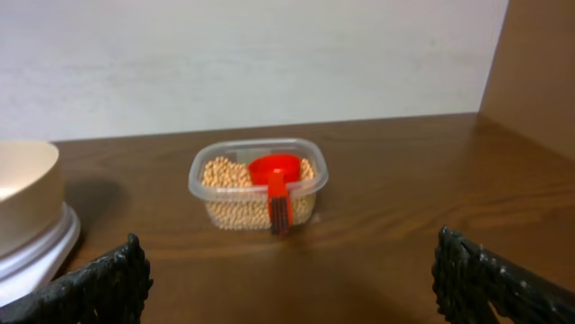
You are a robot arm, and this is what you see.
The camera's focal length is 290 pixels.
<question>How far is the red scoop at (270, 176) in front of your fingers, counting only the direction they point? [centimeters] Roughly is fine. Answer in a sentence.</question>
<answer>Projected onto the approach axis, the distance from the fingertips to the red scoop at (270, 176) comes to 21 cm.</answer>
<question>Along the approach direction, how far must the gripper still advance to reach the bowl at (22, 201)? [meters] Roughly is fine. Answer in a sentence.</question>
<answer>The remaining forward travel before the fingers are even with the bowl at (22, 201) is 0.15 m.</answer>
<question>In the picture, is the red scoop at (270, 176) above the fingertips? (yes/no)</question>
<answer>Yes.</answer>
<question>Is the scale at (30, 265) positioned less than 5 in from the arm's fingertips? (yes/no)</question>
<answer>No</answer>
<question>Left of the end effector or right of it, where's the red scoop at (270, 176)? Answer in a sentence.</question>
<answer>To bring the tool in line with the red scoop at (270, 176), nudge it left.</answer>
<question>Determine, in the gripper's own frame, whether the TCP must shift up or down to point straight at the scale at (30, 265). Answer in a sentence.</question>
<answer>To aim directly at the scale at (30, 265), the end effector must shift, in its own frame, down.</answer>
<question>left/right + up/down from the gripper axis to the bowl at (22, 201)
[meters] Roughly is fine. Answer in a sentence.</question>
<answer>To line the gripper up with the bowl at (22, 201) in its own frame, it should move 0.23 m left and 0.07 m down.</answer>
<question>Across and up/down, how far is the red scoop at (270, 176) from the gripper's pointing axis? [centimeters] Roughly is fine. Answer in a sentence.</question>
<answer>To line the gripper up with the red scoop at (270, 176) in its own frame, it should move 2 cm left and 8 cm down.</answer>
